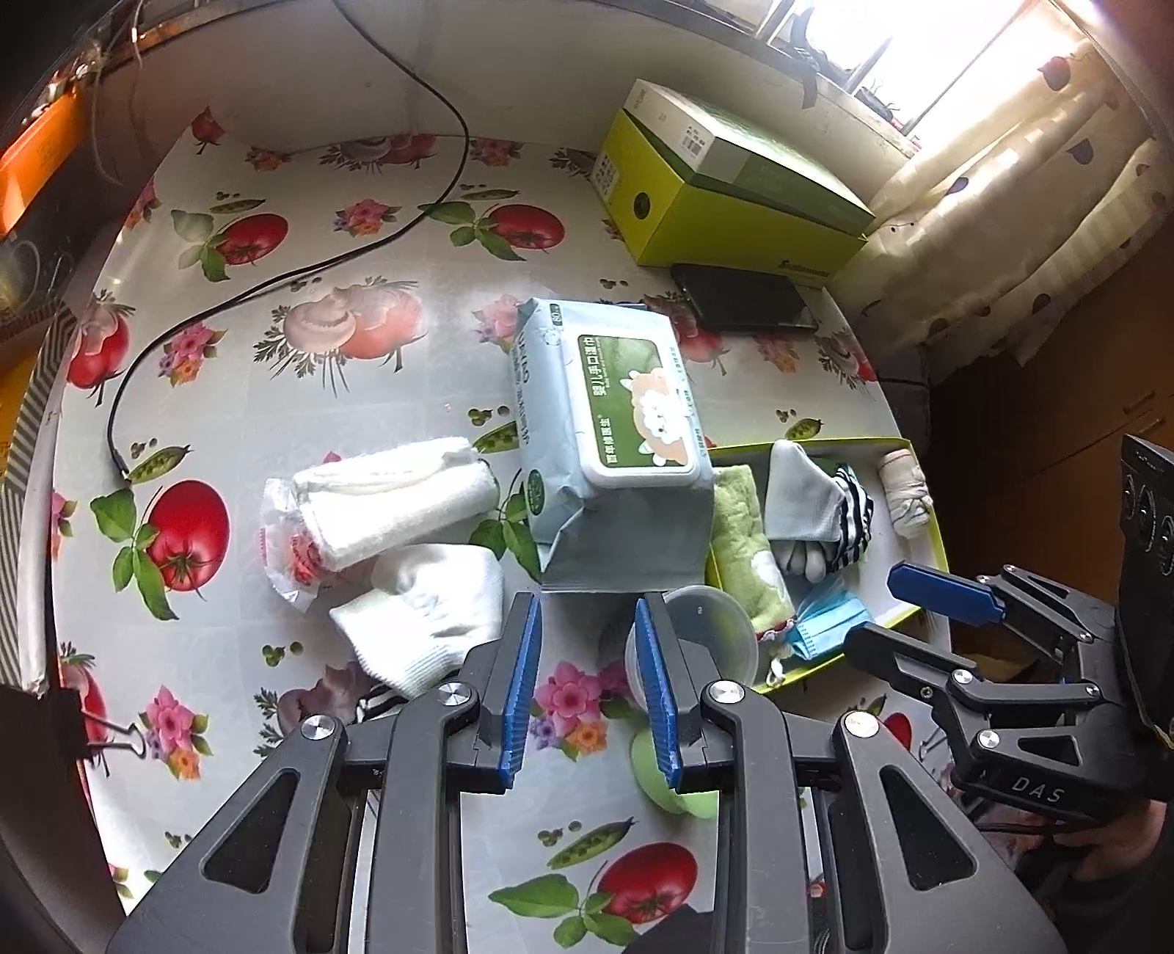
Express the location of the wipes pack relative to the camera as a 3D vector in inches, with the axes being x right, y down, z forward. (0.6, -0.2, 8.2)
